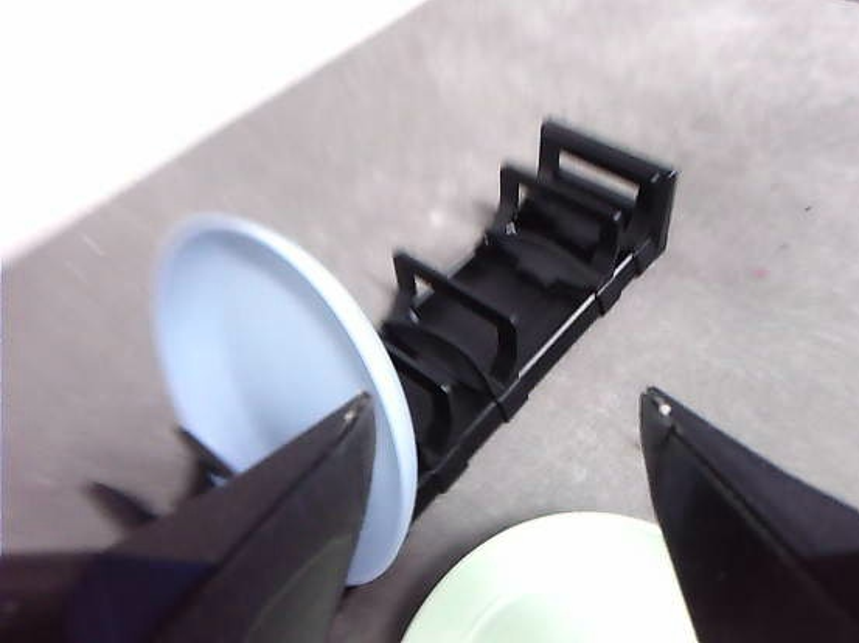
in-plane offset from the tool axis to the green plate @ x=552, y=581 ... right by 23 mm / down by 225 mm
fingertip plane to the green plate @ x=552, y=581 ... 190 mm
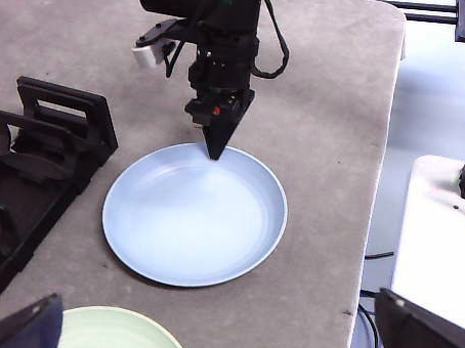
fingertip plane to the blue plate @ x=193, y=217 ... 374 mm
